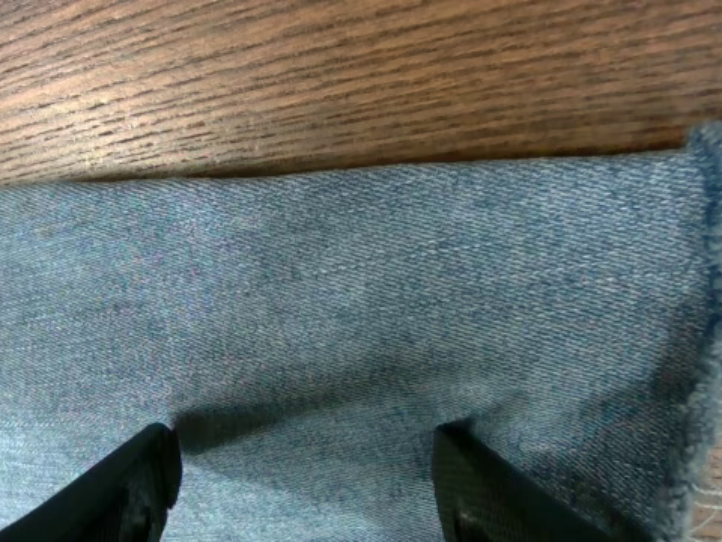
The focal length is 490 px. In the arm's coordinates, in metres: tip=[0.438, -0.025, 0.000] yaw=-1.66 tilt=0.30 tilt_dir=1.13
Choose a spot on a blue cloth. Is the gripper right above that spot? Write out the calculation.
Blue cloth: pixel (303, 315)
Going straight down, the gripper lands at: (312, 435)
Error right in the image ≈ -0.002 m
Error up in the image ≈ 0.026 m
Image right, in the arm's axes = (cos(yaw), sin(yaw)) = (cos(-1.66), sin(-1.66)) = (-0.089, -0.996)
Image up, in the arm's axes = (-sin(yaw), cos(yaw)) = (0.996, -0.089)
Move = error right × image right + error up × image up = -0.002 × (-0.089, -0.996) + 0.026 × (0.996, -0.089) = (0.026, 0.000) m
Goal = tip + move = (0.438, -0.025) + (0.026, 0.000) = (0.464, -0.025) m
Length of the move = √(0.026² + 0.000²) = 0.026 m
Lined up (within 0.02 m)? 0.026 ≥ 0.02, so no
